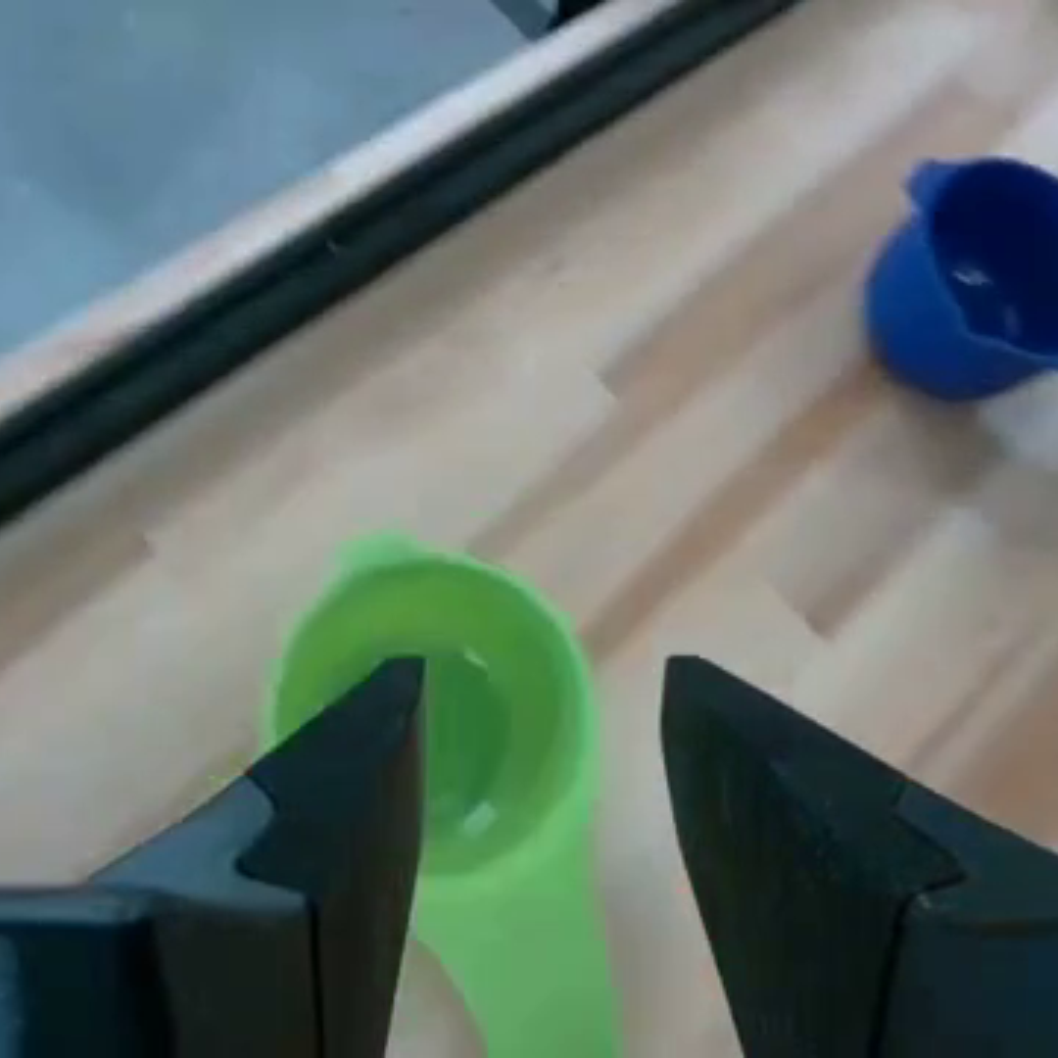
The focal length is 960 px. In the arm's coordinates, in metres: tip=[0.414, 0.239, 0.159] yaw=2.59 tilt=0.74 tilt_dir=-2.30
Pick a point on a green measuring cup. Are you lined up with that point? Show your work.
Green measuring cup: at (506, 906)
Going straight down, the gripper lands at: (413, 828)
Gap right in the image ~ 0.017 m
Gap up in the image ~ -0.021 m
Image right, in the arm's axes = (cos(yaw), sin(yaw)) = (cos(2.59), sin(2.59)) = (-0.852, 0.524)
Image up, in the arm's axes = (-sin(yaw), cos(yaw)) = (-0.524, -0.852)
Move = gap right * image right + gap up * image up = 0.017 * (-0.852, 0.524) + (-0.021) * (-0.524, -0.852) = (-0.003, 0.027) m
New position = tip + move = (0.414, 0.239) + (-0.003, 0.027) = (0.411, 0.266) m
Distance to move = sqrt((-0.003)**2 + 0.027**2) = 0.027 m
Lined up (within 0.02 m)? 0.027 >= 0.02, so no
